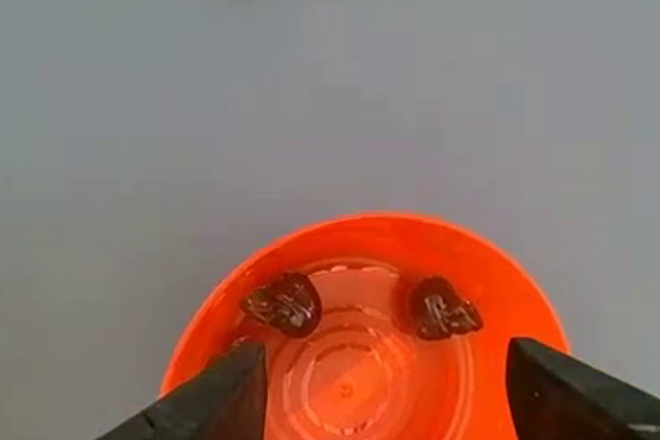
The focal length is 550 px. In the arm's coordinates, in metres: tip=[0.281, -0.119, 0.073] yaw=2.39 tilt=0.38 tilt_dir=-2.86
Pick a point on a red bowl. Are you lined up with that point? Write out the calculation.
Red bowl: pixel (361, 383)
Going straight down, the gripper lands at: (320, 328)
Error right in the image: about 0.014 m
Error up in the image: about -0.019 m
Image right, in the arm's axes = (cos(yaw), sin(yaw)) = (cos(2.39), sin(2.39)) = (-0.731, 0.683)
Image up, in the arm's axes = (-sin(yaw), cos(yaw)) = (-0.683, -0.731)
Move = error right * image right + error up * image up = 0.014 * (-0.731, 0.683) + (-0.019) * (-0.683, -0.731) = (0.003, 0.023) m
New position = tip + move = (0.281, -0.119) + (0.003, 0.023) = (0.284, -0.096) m
Length of the move = sqrt(0.003^2 + 0.023^2) = 0.023 m
Lined up (within 0.02 m)? 0.023 >= 0.02, so no
